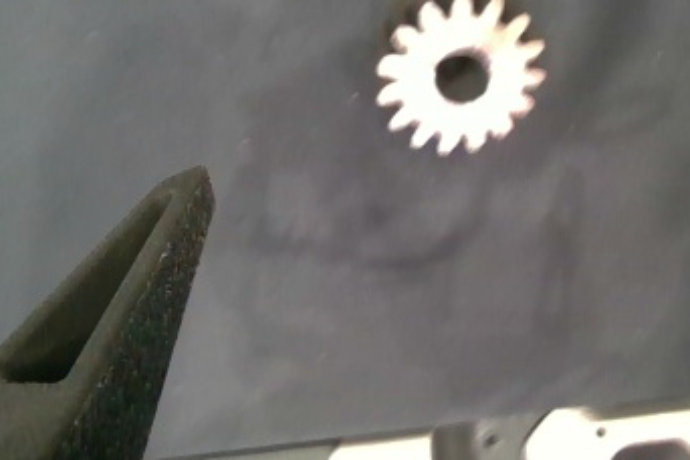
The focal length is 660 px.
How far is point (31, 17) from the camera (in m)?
0.165
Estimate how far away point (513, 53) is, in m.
0.159
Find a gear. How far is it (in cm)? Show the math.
Pixel: (471, 33)
Edges: (378, 73), (543, 73)
Size in the image = 543 − 378 = 165 px
Actual size ≈ 4.1 cm
Depth = focal length × actual size ÷ size in the image = 660 × 4.1 ÷ 165 = 16.4 cm
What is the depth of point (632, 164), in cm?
21.2
